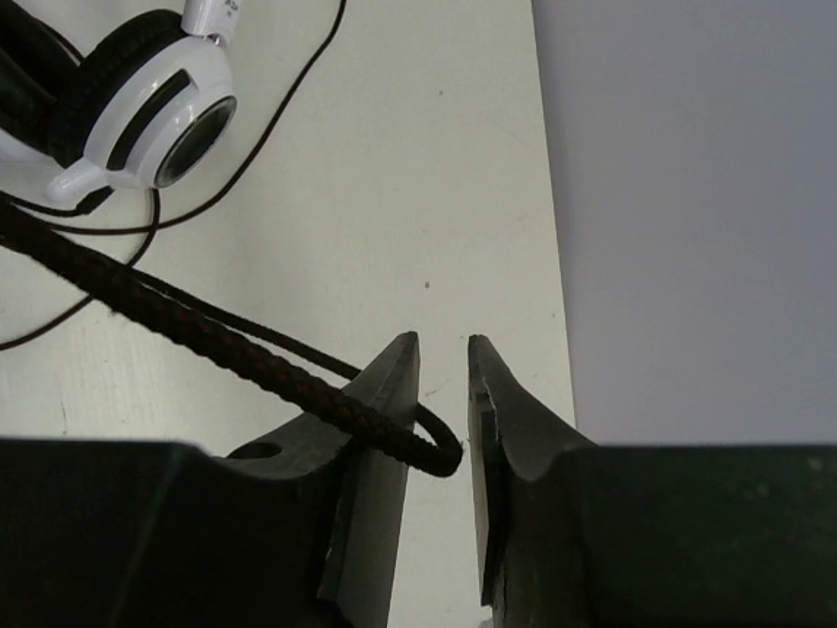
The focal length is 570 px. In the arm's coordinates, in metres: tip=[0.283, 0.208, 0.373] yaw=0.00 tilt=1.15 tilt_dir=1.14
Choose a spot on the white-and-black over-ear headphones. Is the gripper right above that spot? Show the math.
White-and-black over-ear headphones: pixel (126, 117)
Where the gripper would land: (118, 340)
Error right in the image ≈ -0.037 m
Error up in the image ≈ 0.109 m
Image right, in the arm's axes = (cos(yaw), sin(yaw)) = (cos(0.00), sin(0.00)) = (1.000, 0.000)
Image up, in the arm's axes = (-sin(yaw), cos(yaw)) = (0.000, 1.000)
Move = error right × image right + error up × image up = -0.037 × (1.000, 0.000) + 0.109 × (0.000, 1.000) = (-0.037, 0.109) m
New position = tip + move = (0.283, 0.208) + (-0.037, 0.109) = (0.246, 0.317) m
Length of the move = √((-0.037)² + 0.109²) = 0.115 m
Lined up (within 0.02 m)? 0.115 ≥ 0.02, so no
